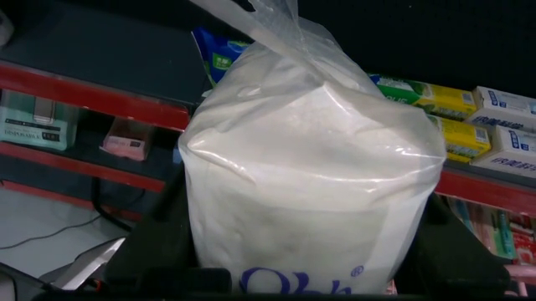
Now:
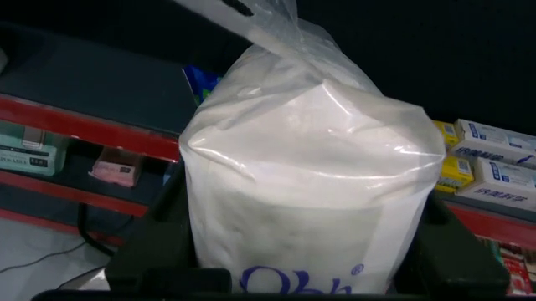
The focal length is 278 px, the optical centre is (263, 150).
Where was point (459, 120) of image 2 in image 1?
[478, 88]
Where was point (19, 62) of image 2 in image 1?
[26, 31]
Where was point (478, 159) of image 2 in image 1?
[497, 127]
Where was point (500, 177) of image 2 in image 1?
[519, 146]
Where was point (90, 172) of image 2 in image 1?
[101, 147]
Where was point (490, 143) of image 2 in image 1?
[510, 111]
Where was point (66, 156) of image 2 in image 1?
[77, 131]
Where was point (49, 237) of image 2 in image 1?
[65, 210]
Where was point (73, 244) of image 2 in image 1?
[88, 217]
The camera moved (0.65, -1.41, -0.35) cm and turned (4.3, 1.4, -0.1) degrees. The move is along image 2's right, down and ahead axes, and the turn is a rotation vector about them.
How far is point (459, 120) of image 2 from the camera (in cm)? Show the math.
In image 1: (478, 88)
Lens distortion: small
Without the rotation = (478, 88) rotated by (-4.3, -1.4, 0.1) degrees = (465, 111)
Shift in y = 111 - 120 = -9 px, too small to triangulate
Depth ≈ 41.0 cm
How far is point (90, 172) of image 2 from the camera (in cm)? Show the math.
In image 1: (101, 147)
Lens distortion: small
Without the rotation = (101, 147) rotated by (-4.3, -1.4, 0.1) degrees = (91, 168)
Shift in y = 168 - 172 = -4 px, too small to triangulate
Depth ≈ 78.8 cm
